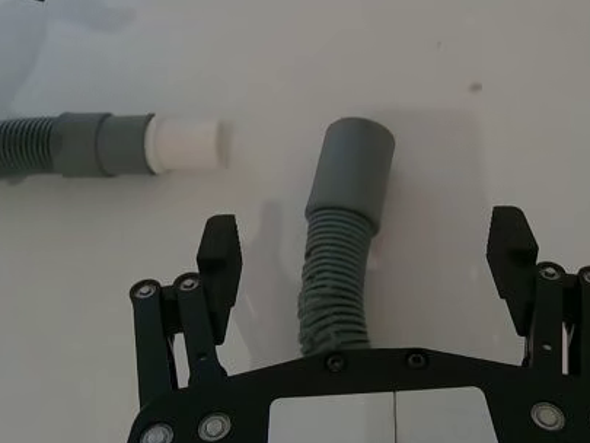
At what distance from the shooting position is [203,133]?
0.688 ft

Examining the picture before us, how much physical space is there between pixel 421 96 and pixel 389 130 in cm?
2.0

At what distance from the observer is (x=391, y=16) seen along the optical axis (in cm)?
23.8

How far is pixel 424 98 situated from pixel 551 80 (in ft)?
0.164

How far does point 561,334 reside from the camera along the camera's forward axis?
0.133m

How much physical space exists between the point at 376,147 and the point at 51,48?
165 mm

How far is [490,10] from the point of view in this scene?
0.230 metres

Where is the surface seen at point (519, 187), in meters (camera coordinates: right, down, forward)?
(0.080, -0.012, 0.199)

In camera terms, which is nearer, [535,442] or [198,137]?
[535,442]

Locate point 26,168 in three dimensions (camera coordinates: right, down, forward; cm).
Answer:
(-10.0, -2.0, 22.1)

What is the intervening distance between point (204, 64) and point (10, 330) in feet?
0.414

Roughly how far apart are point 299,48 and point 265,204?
0.073 m

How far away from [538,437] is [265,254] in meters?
0.122

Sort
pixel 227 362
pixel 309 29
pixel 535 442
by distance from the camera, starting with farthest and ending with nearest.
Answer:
pixel 309 29 → pixel 227 362 → pixel 535 442

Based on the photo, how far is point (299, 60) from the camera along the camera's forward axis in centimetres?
23.8

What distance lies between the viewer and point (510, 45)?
221mm

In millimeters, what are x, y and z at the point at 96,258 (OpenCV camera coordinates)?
(-73, 13, 220)

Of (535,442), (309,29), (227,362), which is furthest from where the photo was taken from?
(309,29)

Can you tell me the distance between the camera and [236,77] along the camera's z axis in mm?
240

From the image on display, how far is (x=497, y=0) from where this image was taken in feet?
0.758

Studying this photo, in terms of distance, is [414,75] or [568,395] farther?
[414,75]

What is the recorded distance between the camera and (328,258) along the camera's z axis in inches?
6.90

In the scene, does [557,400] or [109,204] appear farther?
[109,204]
